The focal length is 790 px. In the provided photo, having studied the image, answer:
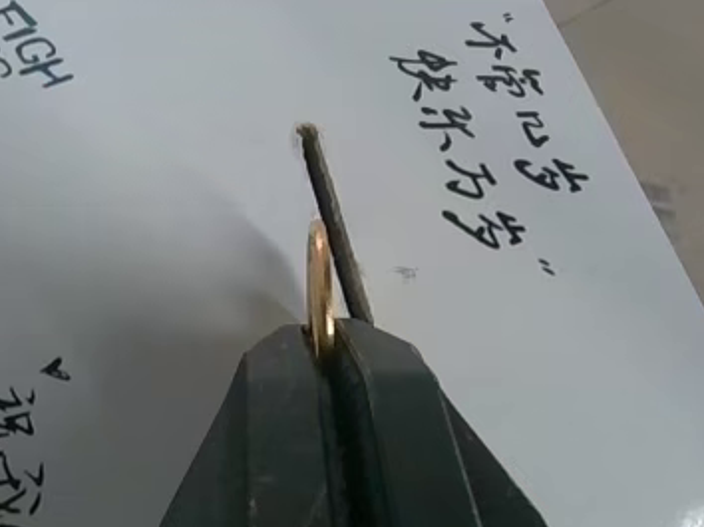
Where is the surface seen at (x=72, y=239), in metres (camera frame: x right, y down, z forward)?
(-0.039, -0.003, 0.108)

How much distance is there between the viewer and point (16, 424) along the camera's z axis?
0.092 metres

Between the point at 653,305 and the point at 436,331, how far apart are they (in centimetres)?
4.1

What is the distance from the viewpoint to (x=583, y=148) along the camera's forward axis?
0.154 metres

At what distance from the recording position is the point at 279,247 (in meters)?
0.118

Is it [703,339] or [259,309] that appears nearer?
[259,309]

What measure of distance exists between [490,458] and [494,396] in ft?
0.144

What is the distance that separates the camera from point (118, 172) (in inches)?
4.58

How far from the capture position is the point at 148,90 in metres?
0.129

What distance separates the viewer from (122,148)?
119 mm

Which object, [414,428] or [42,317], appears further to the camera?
[42,317]

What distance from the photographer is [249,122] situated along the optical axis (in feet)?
0.430

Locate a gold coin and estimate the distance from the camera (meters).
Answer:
[321, 287], 0.106 meters

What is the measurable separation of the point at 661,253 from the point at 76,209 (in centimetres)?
9.9

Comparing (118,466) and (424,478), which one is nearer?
(424,478)

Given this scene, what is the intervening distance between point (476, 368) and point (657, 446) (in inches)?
1.12

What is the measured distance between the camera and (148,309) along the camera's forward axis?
0.342 feet

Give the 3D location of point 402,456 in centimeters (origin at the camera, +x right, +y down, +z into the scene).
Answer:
(0.4, 1.7, 6.8)
